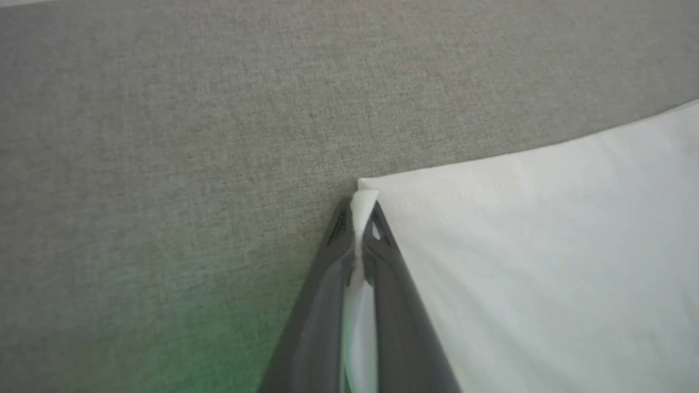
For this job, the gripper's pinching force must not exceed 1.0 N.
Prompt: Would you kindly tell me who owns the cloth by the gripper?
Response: I'm sorry, but the photo doesn't show who owns the cloth.

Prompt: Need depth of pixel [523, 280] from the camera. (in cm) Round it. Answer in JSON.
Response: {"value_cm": 11}

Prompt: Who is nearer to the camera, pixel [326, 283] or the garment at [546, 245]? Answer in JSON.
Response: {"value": "pixel [326, 283]"}

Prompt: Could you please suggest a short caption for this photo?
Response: Gripper at the edge of a cloth

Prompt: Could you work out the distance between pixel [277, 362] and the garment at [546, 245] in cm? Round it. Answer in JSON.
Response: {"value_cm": 12}

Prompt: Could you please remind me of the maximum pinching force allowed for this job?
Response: The maximum pinching force allowed is 1.0 N.

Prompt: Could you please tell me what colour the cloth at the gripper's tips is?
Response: The cloth at the gripper's tips is white.

